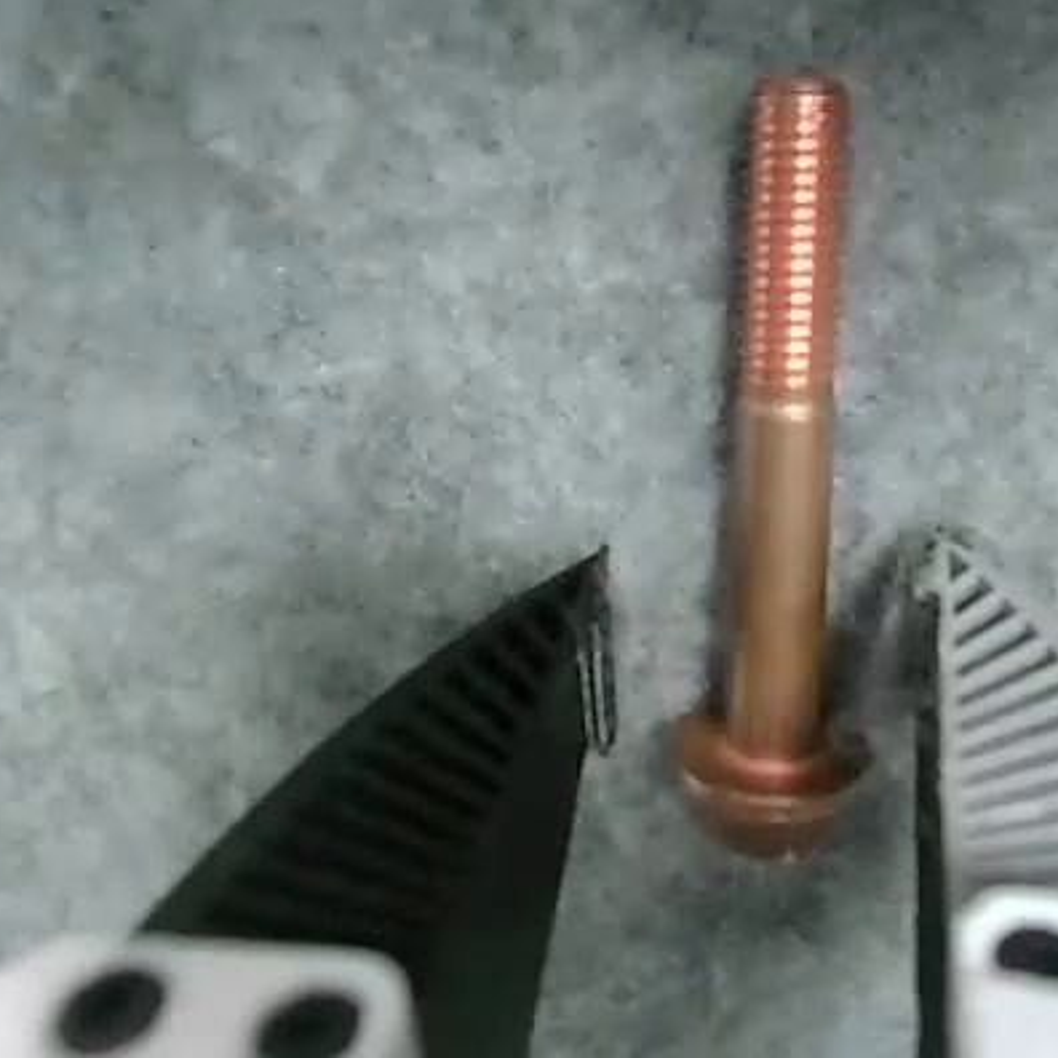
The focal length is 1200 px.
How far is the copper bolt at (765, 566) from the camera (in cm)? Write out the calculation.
Actual size ≈ 7.9 cm
Edges: (754, 95), (773, 857)
Size in the image = √((773 − 754)² + (857 − 95)²) = 762 px
Distance from the camera = focal length × actual size ÷ size in the image = 1200 × 7.9 ÷ 762 = 12.4 cm
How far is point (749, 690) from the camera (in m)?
0.129
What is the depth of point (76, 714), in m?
0.165
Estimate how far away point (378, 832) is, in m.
0.092
